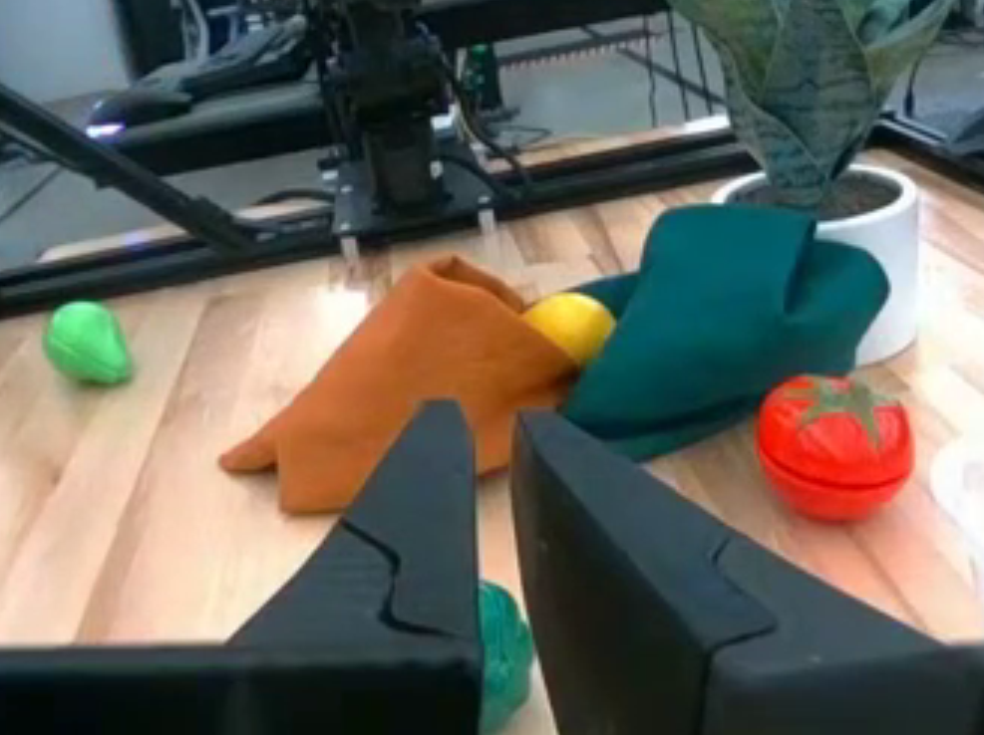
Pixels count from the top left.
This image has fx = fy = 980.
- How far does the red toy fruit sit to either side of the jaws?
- Right by 15.0 centimetres.
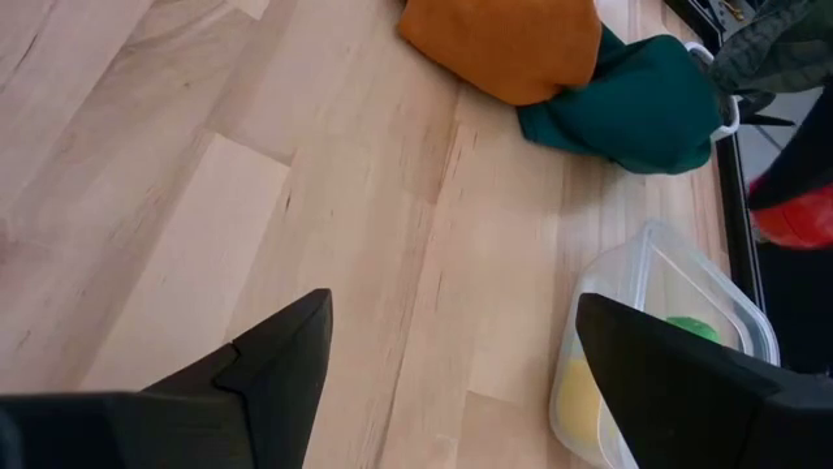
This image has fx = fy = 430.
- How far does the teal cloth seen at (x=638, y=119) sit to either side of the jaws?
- Right by 16.6 centimetres.
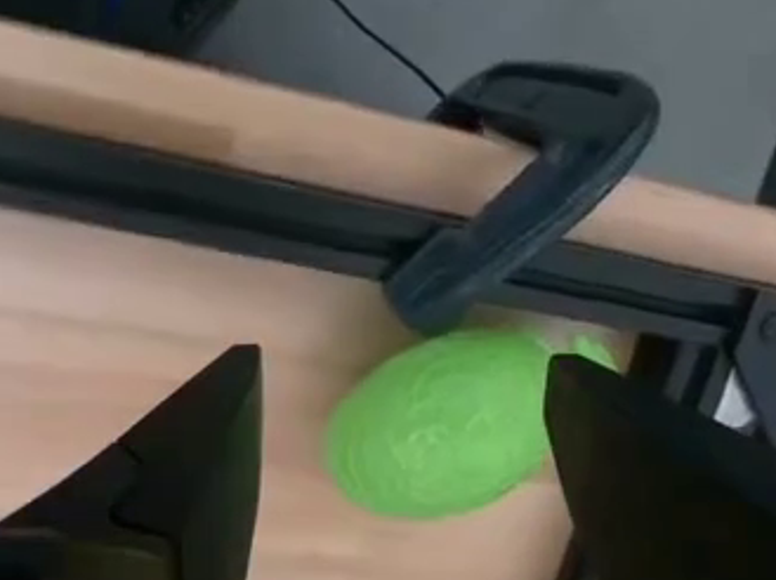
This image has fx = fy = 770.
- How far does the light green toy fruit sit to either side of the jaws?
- Right by 1.7 centimetres.
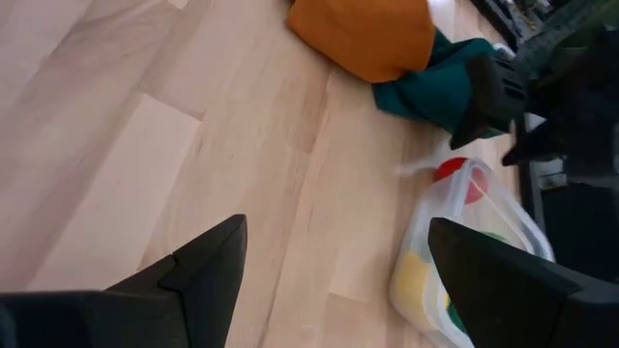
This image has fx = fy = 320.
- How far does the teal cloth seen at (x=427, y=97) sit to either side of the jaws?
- Right by 11.9 centimetres.
